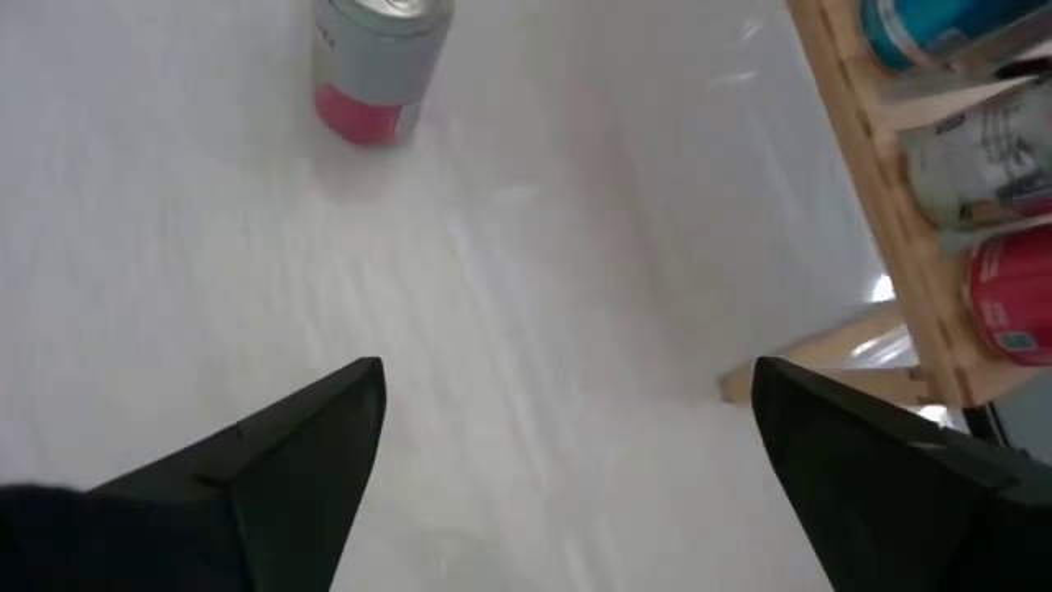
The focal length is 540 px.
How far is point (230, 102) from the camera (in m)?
0.320
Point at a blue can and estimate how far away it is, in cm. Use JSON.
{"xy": [918, 32], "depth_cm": 24.6}
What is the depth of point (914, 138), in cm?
26.0
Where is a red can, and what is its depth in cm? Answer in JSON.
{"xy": [1010, 277], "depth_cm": 23.7}
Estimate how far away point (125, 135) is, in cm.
29.8
